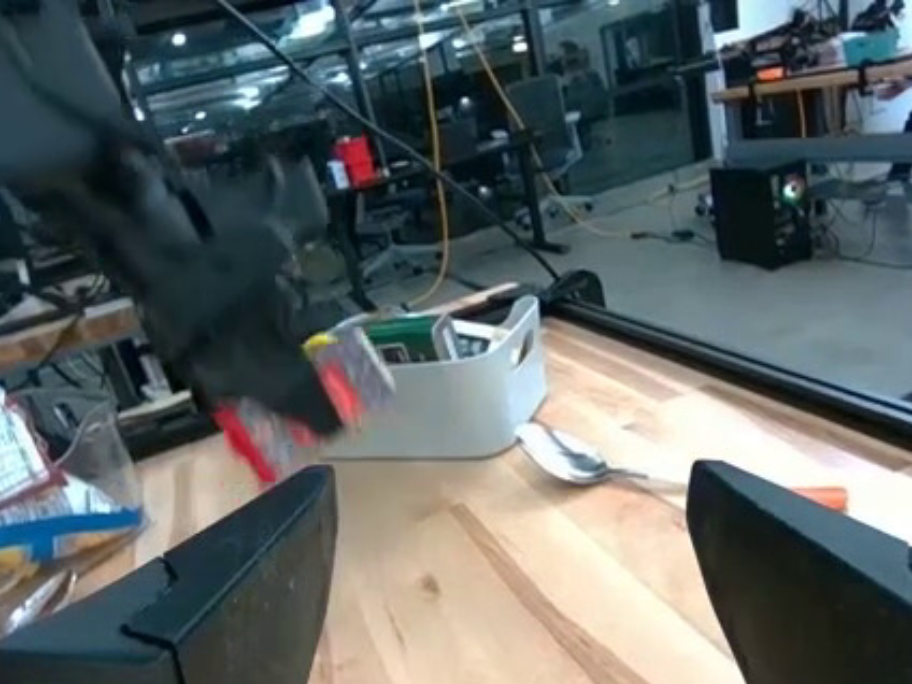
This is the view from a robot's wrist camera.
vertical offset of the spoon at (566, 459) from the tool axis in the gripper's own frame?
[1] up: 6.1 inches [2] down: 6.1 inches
2
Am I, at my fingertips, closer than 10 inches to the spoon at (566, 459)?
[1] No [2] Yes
1
